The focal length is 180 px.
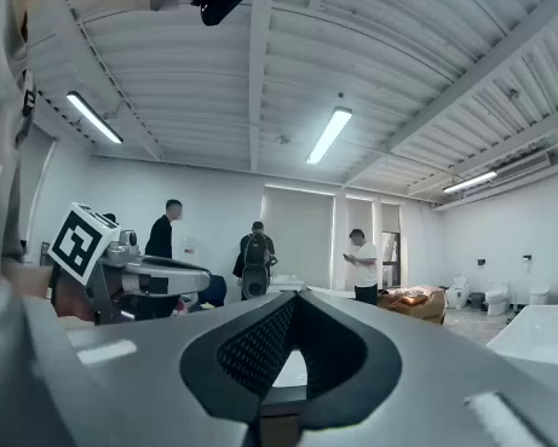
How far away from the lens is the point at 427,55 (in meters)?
0.845

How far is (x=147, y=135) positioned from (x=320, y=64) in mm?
2919

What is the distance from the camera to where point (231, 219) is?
134.06 inches

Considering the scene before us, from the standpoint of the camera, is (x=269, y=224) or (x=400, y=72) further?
(x=269, y=224)

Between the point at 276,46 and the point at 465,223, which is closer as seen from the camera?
the point at 276,46

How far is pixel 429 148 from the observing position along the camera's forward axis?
2125 mm

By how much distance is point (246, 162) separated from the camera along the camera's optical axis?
11.111 ft

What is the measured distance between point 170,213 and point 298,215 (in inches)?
91.37

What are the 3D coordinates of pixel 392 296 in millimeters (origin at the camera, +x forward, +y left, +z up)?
(2741, -1932, -1316)

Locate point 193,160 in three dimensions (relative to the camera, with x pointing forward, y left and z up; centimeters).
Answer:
(327.8, 167.9, 117.4)

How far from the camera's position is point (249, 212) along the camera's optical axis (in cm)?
348.0

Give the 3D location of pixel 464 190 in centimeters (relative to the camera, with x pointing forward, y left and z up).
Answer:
(310.2, -449.5, 68.9)

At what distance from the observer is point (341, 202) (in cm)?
376.8

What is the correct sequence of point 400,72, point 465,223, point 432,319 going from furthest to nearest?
1. point 465,223
2. point 432,319
3. point 400,72

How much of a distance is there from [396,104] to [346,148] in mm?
1100

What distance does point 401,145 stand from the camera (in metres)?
1.962

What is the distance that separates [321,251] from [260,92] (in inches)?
118.11

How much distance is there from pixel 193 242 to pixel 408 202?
499.1 cm

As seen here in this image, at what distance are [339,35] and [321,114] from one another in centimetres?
99.9

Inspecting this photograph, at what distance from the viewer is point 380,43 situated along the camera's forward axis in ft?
2.958

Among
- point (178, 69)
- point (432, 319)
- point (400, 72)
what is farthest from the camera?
point (432, 319)

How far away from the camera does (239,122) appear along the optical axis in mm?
2092

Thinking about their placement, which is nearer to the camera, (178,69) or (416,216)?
(178,69)
